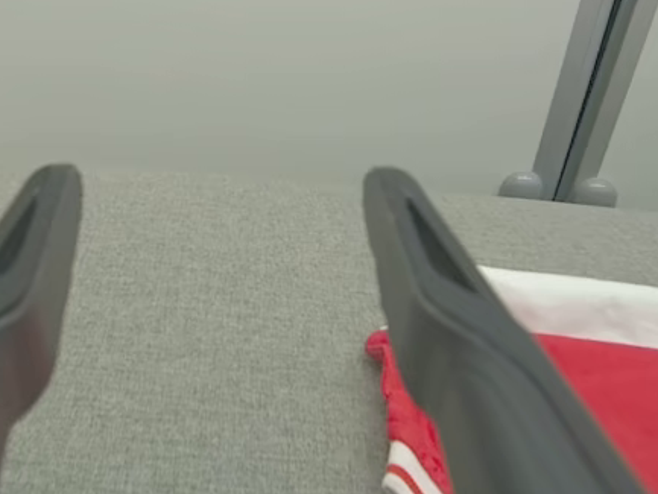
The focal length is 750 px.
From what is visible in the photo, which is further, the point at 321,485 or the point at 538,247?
the point at 538,247

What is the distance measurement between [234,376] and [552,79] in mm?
512

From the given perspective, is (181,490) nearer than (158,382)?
Yes

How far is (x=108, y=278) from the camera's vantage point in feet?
1.058

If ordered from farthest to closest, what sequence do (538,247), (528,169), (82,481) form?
(528,169) > (538,247) > (82,481)

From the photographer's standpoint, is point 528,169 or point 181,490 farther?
point 528,169

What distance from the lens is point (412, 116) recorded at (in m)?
0.705

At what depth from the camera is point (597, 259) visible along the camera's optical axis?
39.6 centimetres

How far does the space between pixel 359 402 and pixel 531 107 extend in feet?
1.623

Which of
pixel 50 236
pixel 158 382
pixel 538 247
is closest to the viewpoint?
pixel 50 236

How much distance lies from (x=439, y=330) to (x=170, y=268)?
0.877ft

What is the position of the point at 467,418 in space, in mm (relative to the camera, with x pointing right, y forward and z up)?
(13, 77, -16)

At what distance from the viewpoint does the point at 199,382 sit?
27.8 centimetres

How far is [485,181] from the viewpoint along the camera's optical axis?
748 mm

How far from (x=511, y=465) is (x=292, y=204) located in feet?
1.135

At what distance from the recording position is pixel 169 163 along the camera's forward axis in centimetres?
72.0

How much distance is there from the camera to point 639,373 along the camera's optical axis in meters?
0.281

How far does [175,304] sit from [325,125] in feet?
1.386

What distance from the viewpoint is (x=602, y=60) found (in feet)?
2.264

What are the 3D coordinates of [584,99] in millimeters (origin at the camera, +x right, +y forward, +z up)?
(234, 710, 137)

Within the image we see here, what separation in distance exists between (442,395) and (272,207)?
0.327 metres

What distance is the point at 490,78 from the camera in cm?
68.6

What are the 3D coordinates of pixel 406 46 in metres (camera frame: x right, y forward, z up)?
(0.069, 0.665, 0.178)
